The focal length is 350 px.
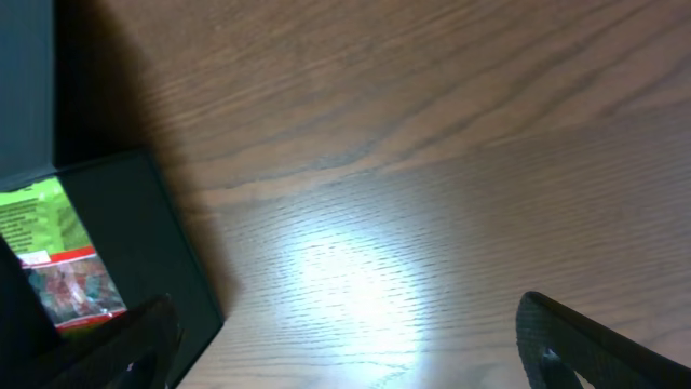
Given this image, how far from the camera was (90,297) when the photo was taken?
0.332 m

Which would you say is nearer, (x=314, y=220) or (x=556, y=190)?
(x=556, y=190)

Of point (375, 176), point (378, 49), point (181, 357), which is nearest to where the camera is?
point (378, 49)

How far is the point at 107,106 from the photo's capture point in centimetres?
28.9

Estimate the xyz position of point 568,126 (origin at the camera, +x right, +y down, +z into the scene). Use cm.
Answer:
(14.5, -4.2, 22.2)

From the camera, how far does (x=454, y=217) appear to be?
0.257 m

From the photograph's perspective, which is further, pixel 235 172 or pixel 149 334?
pixel 235 172

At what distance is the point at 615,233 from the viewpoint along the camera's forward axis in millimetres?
237

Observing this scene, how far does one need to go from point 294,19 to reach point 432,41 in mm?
94

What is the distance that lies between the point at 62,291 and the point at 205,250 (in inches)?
6.07

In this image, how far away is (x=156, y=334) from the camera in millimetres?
87

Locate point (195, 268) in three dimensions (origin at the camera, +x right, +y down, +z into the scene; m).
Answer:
(-0.132, 0.068, 0.316)

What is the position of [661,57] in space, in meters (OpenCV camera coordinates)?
(0.185, -0.078, 0.201)

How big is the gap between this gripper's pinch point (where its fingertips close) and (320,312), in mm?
227

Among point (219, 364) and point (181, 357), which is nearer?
point (181, 357)

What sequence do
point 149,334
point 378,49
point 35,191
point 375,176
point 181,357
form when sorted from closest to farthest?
point 149,334 < point 378,49 < point 375,176 < point 181,357 < point 35,191

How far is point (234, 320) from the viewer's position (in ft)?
1.097

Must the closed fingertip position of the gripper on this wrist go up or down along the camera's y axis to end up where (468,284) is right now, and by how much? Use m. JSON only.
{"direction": "down", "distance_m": 0.036}

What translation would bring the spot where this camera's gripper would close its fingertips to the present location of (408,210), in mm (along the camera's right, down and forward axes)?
(50, -22, 168)

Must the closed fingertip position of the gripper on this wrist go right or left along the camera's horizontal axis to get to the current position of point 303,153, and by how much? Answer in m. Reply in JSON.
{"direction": "left", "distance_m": 0.029}

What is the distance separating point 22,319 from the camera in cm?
33.9

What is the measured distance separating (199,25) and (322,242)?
0.187 m

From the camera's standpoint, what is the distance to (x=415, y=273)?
278 mm

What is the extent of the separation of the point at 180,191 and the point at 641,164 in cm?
33.9

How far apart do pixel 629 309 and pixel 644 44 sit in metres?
0.180

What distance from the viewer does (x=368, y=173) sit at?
0.260 m

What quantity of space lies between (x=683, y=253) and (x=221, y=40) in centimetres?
34.9
